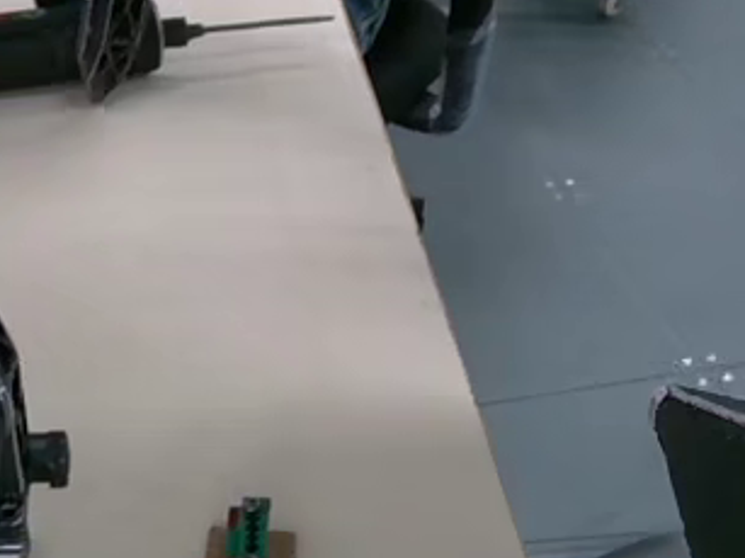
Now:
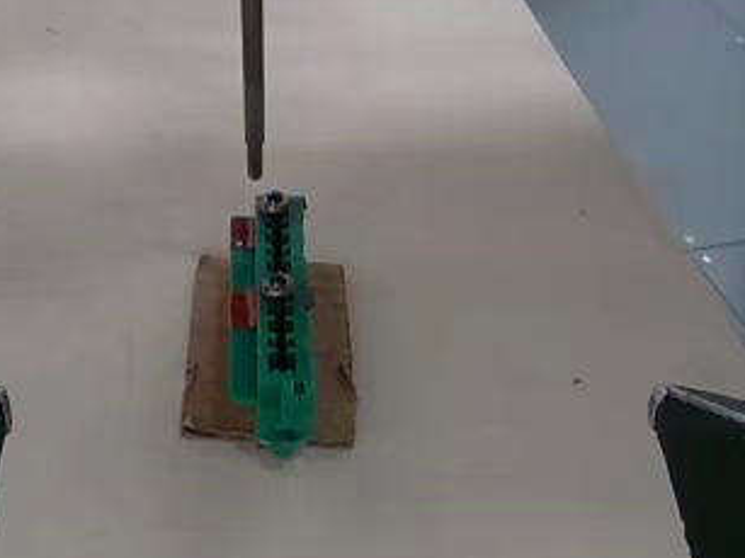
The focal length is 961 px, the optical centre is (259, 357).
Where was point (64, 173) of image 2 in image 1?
[132, 465]
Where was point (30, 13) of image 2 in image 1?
[113, 337]
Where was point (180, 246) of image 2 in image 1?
[199, 519]
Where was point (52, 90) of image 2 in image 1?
[126, 401]
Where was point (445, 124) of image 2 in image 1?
[373, 425]
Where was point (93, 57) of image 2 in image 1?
[152, 373]
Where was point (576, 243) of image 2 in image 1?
[443, 517]
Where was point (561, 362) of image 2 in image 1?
out of view
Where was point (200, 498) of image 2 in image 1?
out of view
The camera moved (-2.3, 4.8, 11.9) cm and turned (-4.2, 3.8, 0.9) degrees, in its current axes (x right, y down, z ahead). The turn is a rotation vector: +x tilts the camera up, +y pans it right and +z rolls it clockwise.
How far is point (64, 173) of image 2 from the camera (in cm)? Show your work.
Match in image 1: (132, 465)
Lens distortion: small
Without the rotation = (132, 465) rotated by (4.2, -3.8, -0.9) degrees = (69, 397)
Shift in y = 397 - 173 = 224 px
Pixels from centre = 397 - 357 = 40 px
Depth = (focal length × move down - pixels from centre × move ahead) / shift = (961 × 4.8 - 40 × 11.9) / 224 = (4612.8 - 476) / 224 = 4136.8 / 224 = 18.5 cm
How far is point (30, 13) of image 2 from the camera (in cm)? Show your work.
Match in image 1: (113, 337)
Lens distortion: small
Without the rotation = (113, 337) rotated by (4.2, -3.8, -0.9) degrees = (45, 268)
Shift in y = 268 - 13 = 255 px
Pixels from centre = 268 - 357 = -89 px
Depth = (focal length × move down - pixels from centre × move ahead) / shift = (961 × 4.8 - (-89) × 11.9) / 255 = (4612.8 - (-1059.1)) / 255 = 5671.9 / 255 = 22.2 cm
